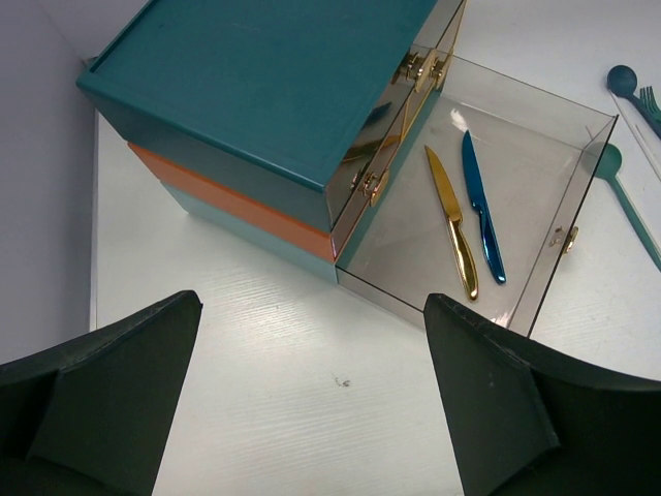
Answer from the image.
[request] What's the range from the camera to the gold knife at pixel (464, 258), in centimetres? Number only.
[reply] 48.4
